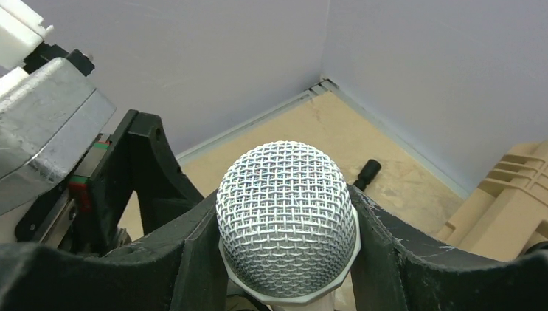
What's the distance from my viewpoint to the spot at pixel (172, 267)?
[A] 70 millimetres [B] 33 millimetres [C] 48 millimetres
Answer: A
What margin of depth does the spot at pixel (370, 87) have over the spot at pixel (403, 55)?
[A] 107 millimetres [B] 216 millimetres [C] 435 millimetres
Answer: A
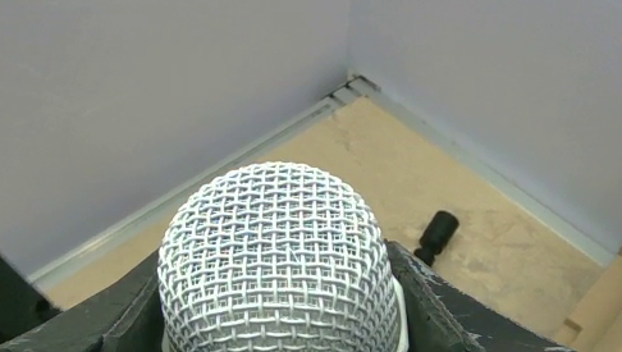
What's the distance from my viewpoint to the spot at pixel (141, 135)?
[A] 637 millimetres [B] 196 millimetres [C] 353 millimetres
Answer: A
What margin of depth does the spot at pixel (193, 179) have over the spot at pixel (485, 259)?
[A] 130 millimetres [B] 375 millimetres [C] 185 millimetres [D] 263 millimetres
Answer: A
